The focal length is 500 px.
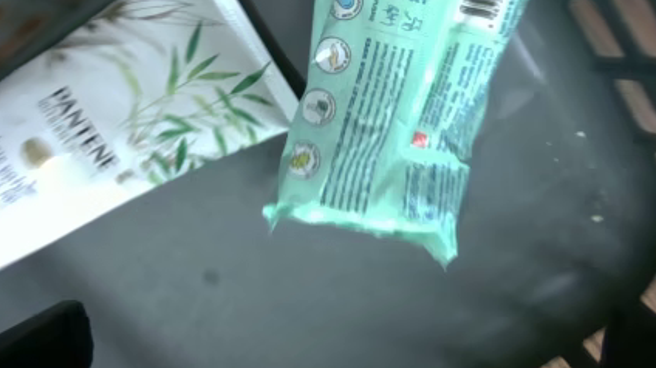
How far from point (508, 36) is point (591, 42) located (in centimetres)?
3.3

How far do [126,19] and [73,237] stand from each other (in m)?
0.099

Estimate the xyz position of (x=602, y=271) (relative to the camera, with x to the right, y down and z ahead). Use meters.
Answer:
(0.121, 0.039, 0.221)

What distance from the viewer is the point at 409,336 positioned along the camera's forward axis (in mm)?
236

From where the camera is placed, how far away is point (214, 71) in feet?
0.587

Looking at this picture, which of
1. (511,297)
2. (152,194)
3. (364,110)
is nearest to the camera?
(364,110)

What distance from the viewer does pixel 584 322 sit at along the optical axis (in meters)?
0.224

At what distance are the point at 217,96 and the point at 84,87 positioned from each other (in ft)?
0.144

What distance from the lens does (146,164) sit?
0.181m

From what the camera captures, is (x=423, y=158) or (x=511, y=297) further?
(x=511, y=297)

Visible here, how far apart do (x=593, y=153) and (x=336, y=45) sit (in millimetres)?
122

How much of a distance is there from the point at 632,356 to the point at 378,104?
0.378 feet

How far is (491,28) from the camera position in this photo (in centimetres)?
17.1

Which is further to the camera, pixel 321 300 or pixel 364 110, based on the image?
pixel 321 300

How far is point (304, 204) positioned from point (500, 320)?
118mm

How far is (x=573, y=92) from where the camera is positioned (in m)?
0.199

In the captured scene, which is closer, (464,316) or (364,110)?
(364,110)

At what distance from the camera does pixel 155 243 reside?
0.219m

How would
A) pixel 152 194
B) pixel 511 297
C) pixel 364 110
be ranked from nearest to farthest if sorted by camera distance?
pixel 364 110, pixel 152 194, pixel 511 297

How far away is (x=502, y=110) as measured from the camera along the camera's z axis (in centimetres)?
20.3

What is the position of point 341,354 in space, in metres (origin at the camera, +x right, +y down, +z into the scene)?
(0.006, 0.079, 0.238)

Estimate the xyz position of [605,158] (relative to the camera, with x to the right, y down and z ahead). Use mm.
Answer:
(118, -11, 210)

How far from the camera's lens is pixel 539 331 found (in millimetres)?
231
